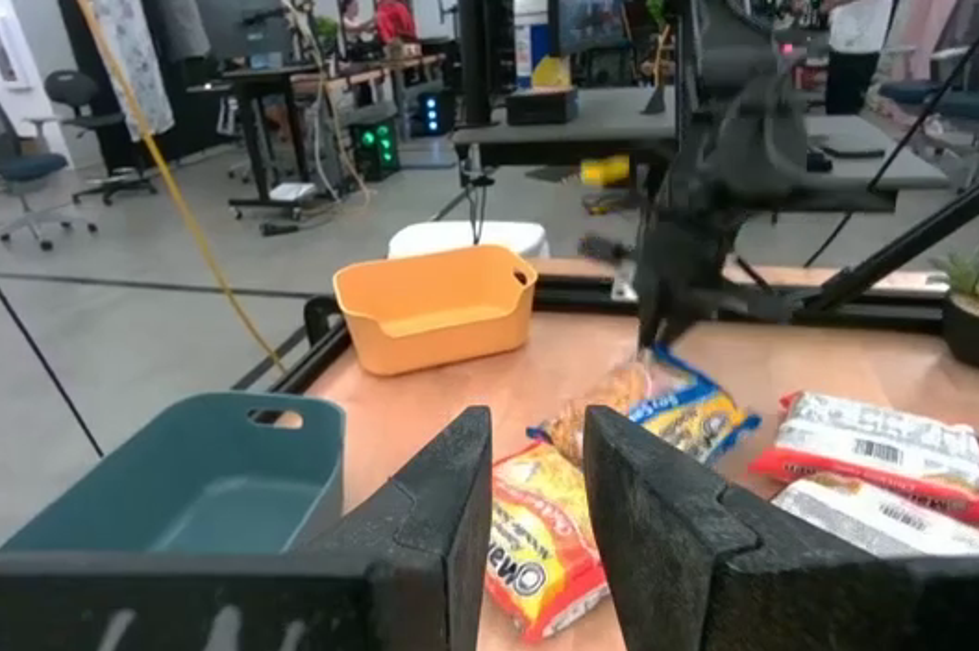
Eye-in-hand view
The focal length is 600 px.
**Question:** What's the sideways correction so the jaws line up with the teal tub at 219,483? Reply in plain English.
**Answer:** The arm's lateral step to align the jaws with the teal tub at 219,483 is 22 centimeters left.

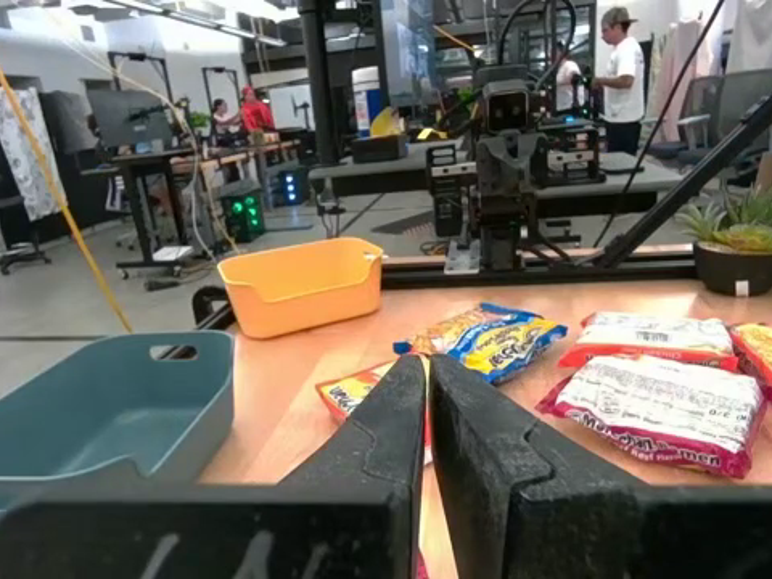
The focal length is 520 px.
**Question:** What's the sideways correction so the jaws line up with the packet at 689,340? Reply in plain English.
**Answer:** The arm's lateral step to align the jaws with the packet at 689,340 is 25 centimeters right.

